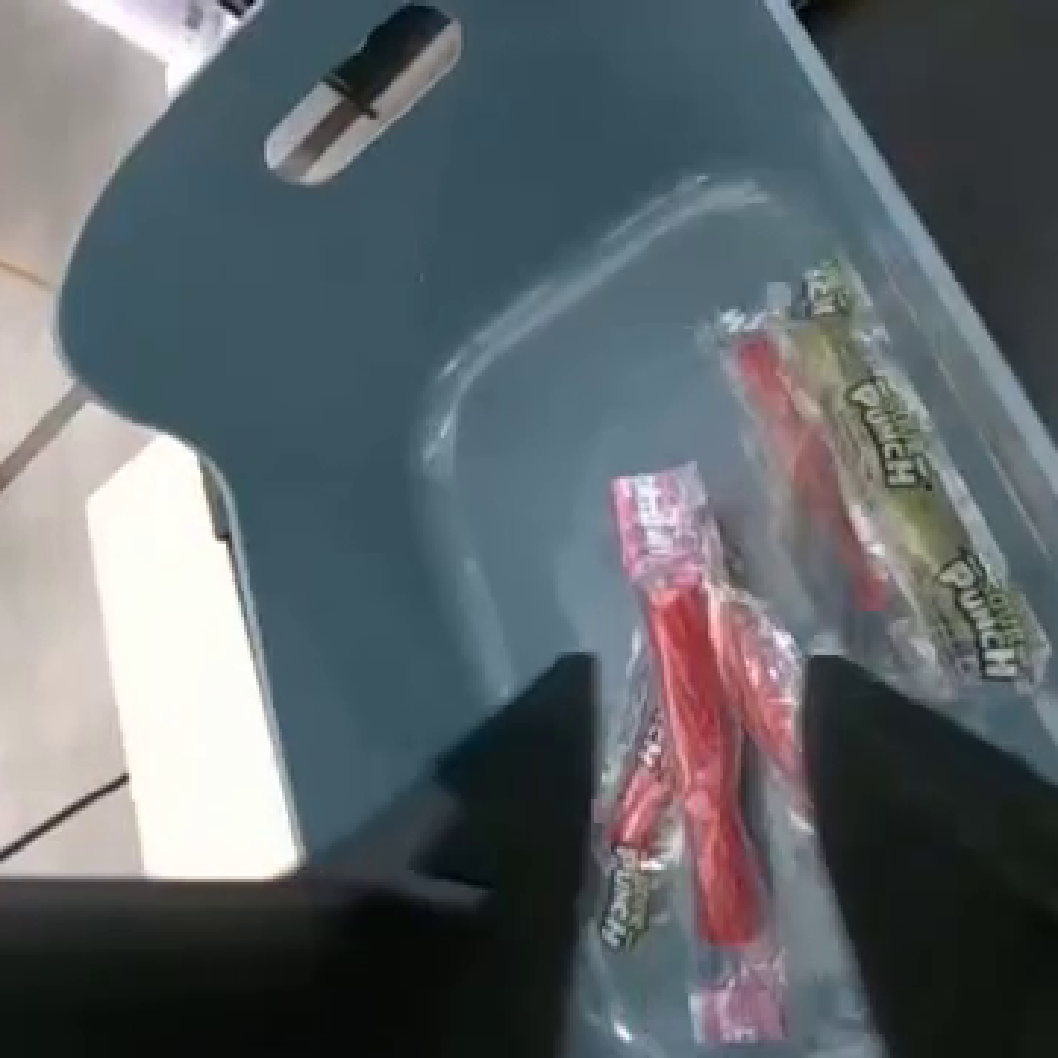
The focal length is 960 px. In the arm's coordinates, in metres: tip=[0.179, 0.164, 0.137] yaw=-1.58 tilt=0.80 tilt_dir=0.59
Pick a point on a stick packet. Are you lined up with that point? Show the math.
Stick packet: pixel (677, 771)
Going straight down, the gripper lands at: (952, 763)
Error right in the picture ≈ -0.062 m
Error up in the picture ≈ -0.001 m
Picture right, in the arm's axes = (cos(yaw), sin(yaw)) = (cos(-1.58), sin(-1.58)) = (-0.009, -1.000)
Picture up, in the arm's axes = (-sin(yaw), cos(yaw)) = (1.000, -0.009)
Move = error right × picture right + error up × picture up = -0.062 × (-0.009, -1.000) + (-0.001) × (1.000, -0.009) = (0.000, 0.062) m
Goal = tip + move = (0.179, 0.164) + (0.000, 0.062) = (0.179, 0.226) m
Distance to move = √(0.000² + 0.062²) = 0.062 m
Lined up (within 0.02 m)? 0.062 ≥ 0.02, so no
